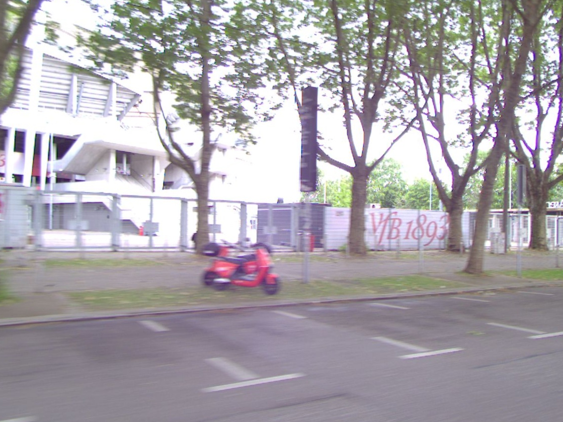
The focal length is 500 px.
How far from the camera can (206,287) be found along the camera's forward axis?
36.5 ft

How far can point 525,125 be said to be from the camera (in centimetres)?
3280

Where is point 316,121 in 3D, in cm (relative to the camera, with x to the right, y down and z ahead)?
(91, -225, 1303)

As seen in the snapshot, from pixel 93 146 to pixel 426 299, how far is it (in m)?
56.9

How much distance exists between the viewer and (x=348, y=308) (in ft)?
30.2

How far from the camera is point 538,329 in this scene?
7432 millimetres

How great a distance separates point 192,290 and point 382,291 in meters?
4.43

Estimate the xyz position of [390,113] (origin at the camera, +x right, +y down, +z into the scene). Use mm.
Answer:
(6054, -5205, 27877)

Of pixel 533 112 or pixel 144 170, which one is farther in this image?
pixel 144 170

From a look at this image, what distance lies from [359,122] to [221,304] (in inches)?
552

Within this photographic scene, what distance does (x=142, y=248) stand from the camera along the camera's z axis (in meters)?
22.0

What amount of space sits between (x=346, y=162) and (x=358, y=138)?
1.21 metres

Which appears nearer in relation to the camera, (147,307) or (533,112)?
(147,307)

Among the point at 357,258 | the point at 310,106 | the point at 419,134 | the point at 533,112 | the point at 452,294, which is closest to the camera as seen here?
the point at 452,294

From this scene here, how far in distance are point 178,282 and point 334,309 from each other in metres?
4.38

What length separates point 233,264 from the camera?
11293mm

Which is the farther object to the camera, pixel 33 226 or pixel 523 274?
pixel 33 226

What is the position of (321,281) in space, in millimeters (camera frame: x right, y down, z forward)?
(1012, 1737, 12657)

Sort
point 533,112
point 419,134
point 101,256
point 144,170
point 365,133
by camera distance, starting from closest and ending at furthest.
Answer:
point 101,256 → point 365,133 → point 419,134 → point 533,112 → point 144,170

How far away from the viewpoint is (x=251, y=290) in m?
11.0

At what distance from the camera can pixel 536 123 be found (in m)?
30.9

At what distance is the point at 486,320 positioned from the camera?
8131 millimetres

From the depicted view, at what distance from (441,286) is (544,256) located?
43.0ft
